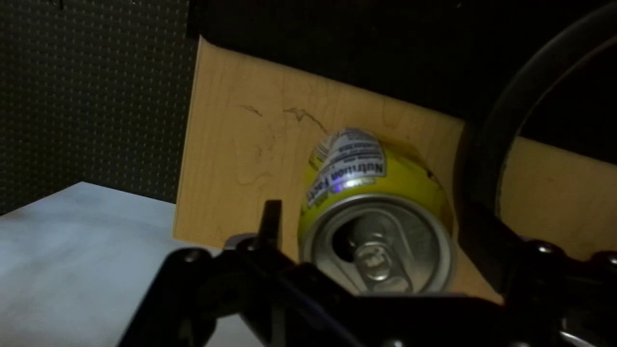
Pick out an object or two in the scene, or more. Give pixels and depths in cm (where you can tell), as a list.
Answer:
- soda can [376,179]
- desk [241,144]: 23.5 cm

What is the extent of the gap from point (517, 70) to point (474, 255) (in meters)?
0.10

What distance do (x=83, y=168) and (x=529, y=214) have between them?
1121 millimetres

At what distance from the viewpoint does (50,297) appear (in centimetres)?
59.7

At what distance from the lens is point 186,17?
0.90 m

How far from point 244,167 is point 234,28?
0.287ft

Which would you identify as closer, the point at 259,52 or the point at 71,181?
the point at 259,52

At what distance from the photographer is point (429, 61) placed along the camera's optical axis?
0.697 feet

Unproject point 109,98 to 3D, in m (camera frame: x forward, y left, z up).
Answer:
(0.959, 0.543, 0.208)

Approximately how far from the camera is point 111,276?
2.243ft

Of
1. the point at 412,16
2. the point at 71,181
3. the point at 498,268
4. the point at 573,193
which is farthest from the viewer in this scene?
the point at 71,181

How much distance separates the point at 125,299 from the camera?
63.9cm

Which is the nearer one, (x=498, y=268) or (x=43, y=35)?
(x=498, y=268)

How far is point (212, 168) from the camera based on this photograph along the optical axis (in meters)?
0.24

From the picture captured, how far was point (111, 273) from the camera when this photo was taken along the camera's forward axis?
689mm

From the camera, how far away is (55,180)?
1.04m

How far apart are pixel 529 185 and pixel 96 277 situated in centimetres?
72.7

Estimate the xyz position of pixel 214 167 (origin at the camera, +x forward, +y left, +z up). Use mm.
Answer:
(241, 65, 5)
